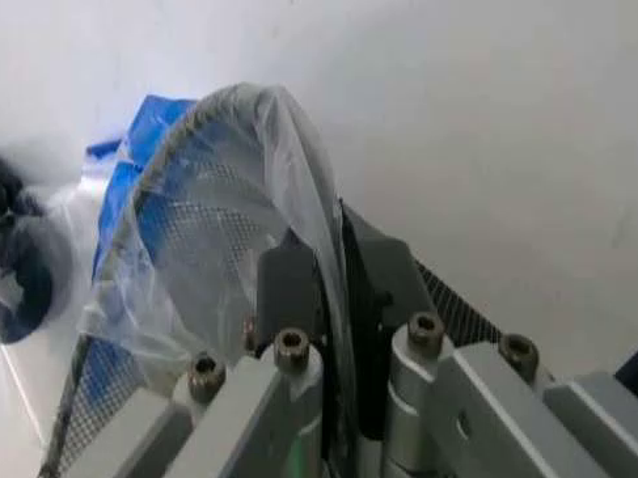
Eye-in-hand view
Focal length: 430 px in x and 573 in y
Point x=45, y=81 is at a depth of 30 centimeters.
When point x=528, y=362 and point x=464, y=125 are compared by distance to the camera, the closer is point x=528, y=362.
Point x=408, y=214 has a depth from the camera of 37 centimeters.
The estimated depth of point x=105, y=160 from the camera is 30 centimeters.
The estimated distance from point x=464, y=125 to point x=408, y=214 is 7 centimeters.
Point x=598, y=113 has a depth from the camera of 37 centimeters.
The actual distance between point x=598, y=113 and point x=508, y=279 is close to 13 centimeters.
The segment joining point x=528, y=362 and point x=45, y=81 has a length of 34 centimeters.
